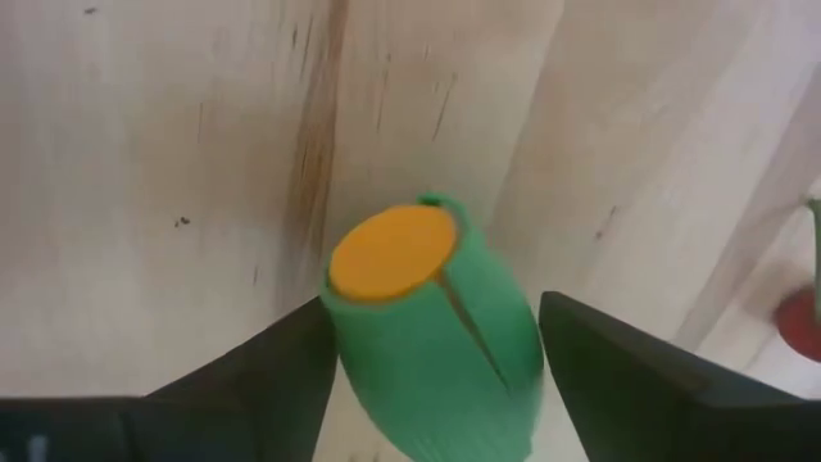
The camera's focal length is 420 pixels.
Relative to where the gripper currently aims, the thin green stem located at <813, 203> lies 11.3 centimeters right and 2.0 centimeters up.
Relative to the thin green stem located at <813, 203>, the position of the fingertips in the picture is lower.
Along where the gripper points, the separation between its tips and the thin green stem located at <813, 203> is 2.5 centimeters.
